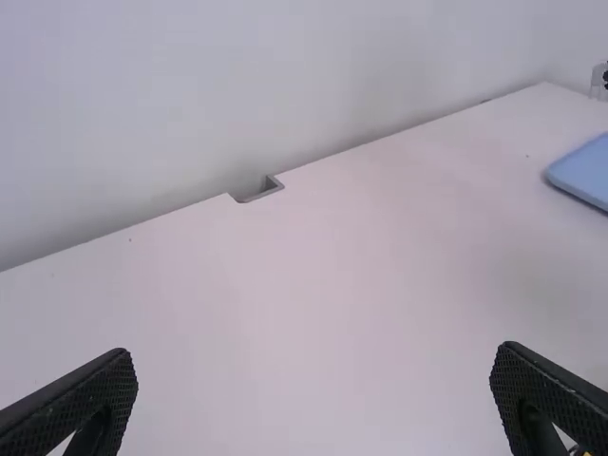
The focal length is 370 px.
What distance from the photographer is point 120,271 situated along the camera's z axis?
35.2cm

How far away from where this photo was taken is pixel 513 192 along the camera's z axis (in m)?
0.51

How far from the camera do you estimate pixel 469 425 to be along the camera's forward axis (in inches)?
10.70

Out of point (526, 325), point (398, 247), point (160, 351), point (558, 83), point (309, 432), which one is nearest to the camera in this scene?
point (309, 432)

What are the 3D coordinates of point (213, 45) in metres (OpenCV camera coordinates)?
(-0.098, -0.185, 0.366)

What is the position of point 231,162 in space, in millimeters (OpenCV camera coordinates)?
(-101, -86, 464)

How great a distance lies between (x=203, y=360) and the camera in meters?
0.29

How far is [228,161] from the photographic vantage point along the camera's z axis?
460 mm

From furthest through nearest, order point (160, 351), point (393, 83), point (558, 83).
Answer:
point (558, 83), point (393, 83), point (160, 351)

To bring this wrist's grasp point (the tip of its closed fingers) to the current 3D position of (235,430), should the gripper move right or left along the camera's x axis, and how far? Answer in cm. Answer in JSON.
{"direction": "left", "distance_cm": 5.4}

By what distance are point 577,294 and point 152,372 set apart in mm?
407

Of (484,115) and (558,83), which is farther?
(558,83)

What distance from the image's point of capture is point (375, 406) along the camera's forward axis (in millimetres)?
276

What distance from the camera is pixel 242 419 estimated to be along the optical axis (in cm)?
26.2

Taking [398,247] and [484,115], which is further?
[484,115]

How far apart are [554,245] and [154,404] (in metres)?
0.44

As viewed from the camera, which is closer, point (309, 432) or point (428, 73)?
point (309, 432)

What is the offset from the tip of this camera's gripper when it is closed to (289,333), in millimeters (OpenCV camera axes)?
(-20, 53, 222)

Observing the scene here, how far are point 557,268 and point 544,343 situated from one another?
11.1 centimetres

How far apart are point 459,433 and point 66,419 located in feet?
0.90

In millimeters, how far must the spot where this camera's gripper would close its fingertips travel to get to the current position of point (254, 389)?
207

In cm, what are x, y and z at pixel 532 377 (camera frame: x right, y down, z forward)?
(4.7, 3.1, 7.8)

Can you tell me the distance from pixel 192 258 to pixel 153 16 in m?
0.22

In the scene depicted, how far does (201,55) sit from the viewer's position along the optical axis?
0.37 meters

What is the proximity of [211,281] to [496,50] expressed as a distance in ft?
2.20

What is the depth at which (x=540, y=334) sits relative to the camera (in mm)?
336

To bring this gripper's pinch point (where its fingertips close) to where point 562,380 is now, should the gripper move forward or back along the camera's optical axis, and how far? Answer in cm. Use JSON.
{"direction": "back", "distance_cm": 2.4}
